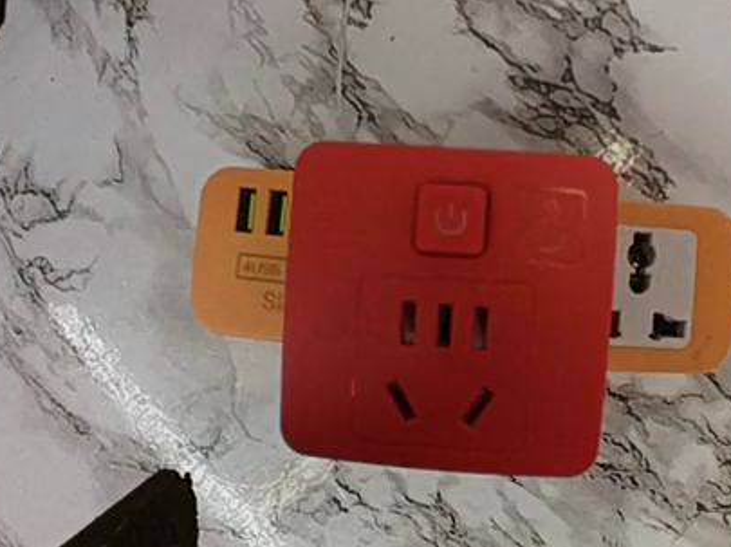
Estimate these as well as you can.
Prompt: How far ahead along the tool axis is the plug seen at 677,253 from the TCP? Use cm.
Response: Ignoring sideways offset, the plug seen at 677,253 is ahead of the fingertips along the tool axis by 8.3 centimeters.

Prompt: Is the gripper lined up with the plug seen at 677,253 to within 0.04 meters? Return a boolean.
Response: false

